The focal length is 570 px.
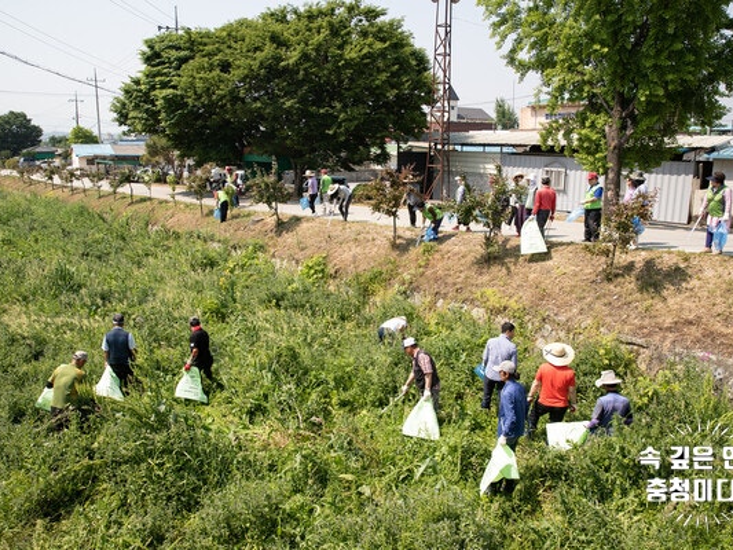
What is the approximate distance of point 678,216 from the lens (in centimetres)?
1814

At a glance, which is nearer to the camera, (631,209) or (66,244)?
(631,209)

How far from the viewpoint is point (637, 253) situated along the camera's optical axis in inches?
432

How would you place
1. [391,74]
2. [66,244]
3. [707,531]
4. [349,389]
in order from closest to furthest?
[707,531] < [349,389] < [66,244] < [391,74]

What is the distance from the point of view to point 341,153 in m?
28.8

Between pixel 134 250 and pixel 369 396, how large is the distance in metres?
13.3

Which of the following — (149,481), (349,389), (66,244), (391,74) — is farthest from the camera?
(391,74)

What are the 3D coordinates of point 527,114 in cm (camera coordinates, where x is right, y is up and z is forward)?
(1387, 1381, 4920)

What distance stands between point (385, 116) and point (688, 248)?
1739 cm

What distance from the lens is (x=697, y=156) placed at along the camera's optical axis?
18228 millimetres

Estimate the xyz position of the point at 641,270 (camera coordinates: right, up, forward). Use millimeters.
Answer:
(5036, 88, 10443)

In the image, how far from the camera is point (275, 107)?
25.3 meters

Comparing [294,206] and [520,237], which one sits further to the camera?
[294,206]

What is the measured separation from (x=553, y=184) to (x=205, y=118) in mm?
16964

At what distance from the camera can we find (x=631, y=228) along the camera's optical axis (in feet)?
33.1

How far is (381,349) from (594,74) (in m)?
9.11

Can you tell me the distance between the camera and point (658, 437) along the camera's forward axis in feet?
22.8

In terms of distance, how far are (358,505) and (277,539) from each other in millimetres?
1052

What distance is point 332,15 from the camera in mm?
26693

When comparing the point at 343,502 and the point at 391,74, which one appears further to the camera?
the point at 391,74

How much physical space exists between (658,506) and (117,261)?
16681mm

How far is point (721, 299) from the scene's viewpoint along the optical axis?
366 inches

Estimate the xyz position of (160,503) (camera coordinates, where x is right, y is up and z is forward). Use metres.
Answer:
(-2.53, -2.81, 7.02)
